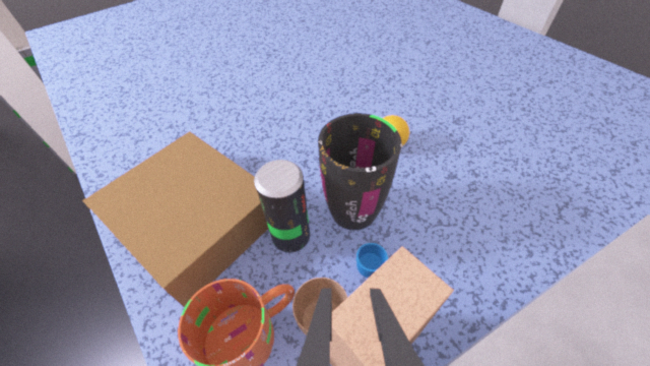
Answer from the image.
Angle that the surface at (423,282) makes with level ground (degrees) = 0
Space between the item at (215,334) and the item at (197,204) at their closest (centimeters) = 3.8
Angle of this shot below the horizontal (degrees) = 51
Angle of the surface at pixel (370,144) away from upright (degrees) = 2
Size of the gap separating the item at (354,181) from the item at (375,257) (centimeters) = 2.9
